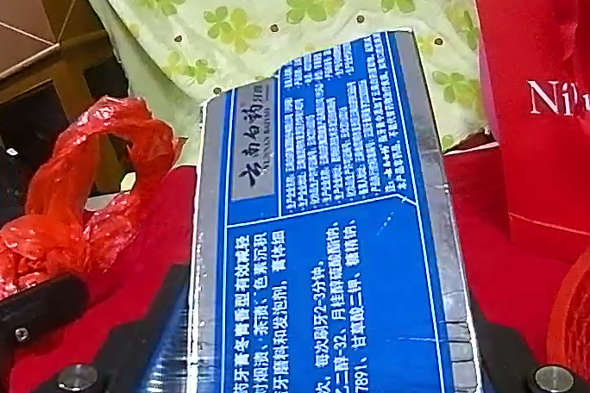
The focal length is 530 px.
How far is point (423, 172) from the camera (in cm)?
10.3
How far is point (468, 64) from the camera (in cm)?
106.9
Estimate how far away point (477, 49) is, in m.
1.063
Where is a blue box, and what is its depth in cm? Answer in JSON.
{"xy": [335, 260], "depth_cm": 9.7}
